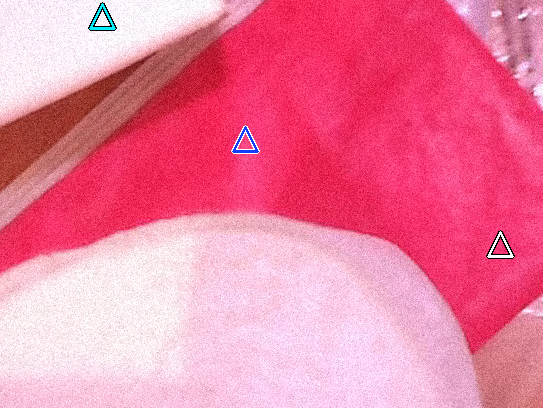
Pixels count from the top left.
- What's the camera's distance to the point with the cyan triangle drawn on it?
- The depth of the point with the cyan triangle drawn on it is 0.289 m.
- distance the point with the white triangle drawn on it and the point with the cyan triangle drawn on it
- The actual distance between the point with the white triangle drawn on it and the point with the cyan triangle drawn on it is close to 0.159 m.
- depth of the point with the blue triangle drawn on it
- From where the picture was taken, the point with the blue triangle drawn on it is about 0.331 m away.
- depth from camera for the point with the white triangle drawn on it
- From the lens, the point with the white triangle drawn on it is about 0.306 m away.
